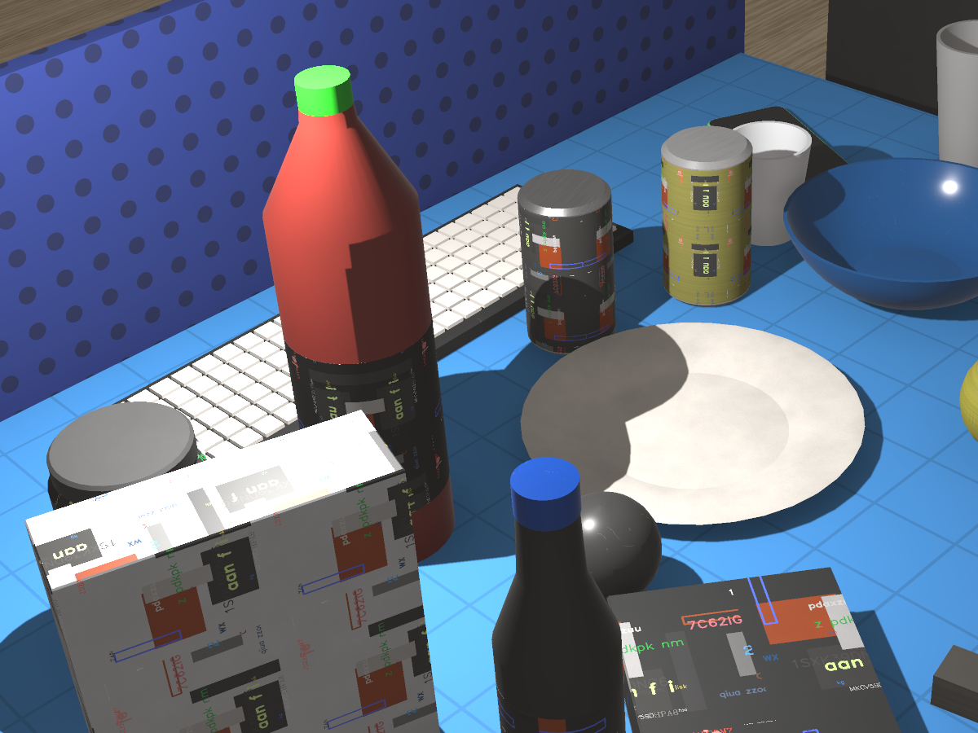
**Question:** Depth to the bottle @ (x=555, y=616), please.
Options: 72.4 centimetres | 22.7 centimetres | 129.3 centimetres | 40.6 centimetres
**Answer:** 72.4 centimetres

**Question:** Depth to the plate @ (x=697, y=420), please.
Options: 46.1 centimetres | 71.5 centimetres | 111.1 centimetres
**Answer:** 111.1 centimetres

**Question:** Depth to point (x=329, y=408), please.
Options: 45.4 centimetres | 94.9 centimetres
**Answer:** 94.9 centimetres

